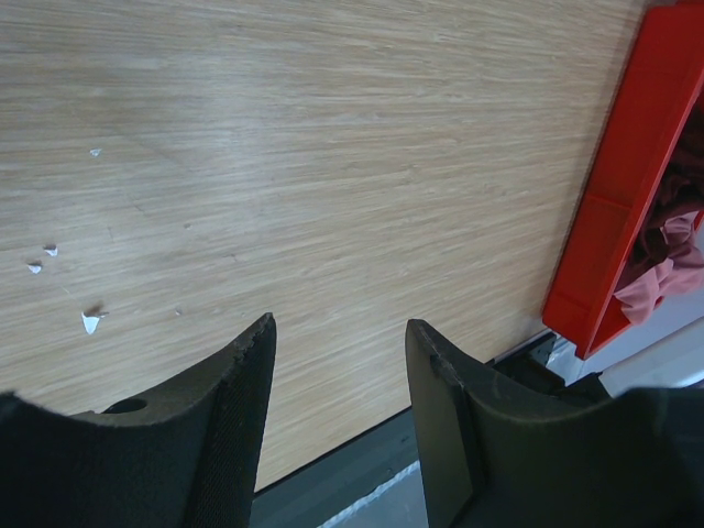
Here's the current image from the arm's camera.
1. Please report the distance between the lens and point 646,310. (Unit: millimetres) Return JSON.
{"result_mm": 630}
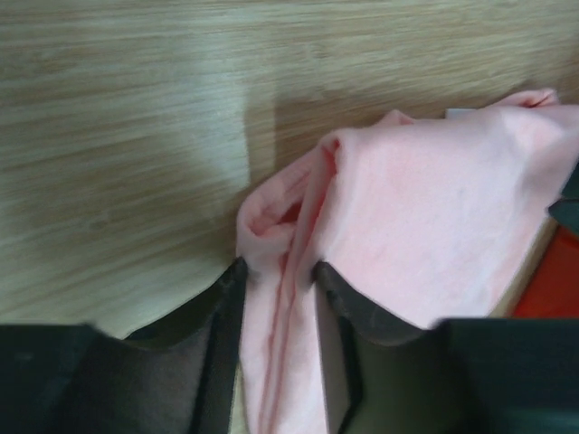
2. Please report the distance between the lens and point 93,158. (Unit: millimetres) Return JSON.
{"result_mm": 101}
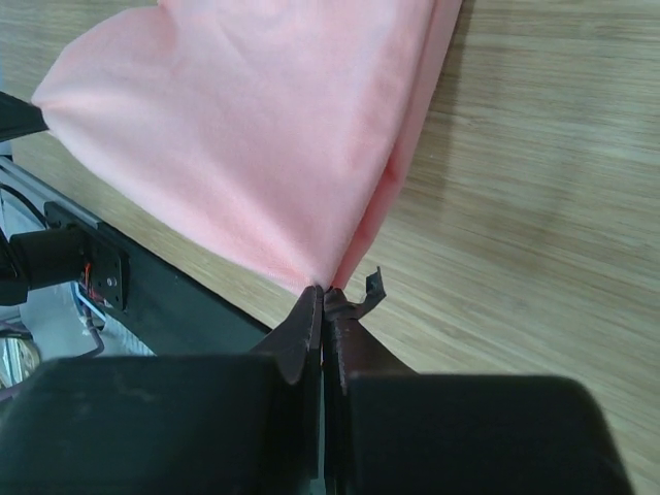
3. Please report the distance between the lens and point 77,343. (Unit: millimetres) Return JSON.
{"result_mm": 557}
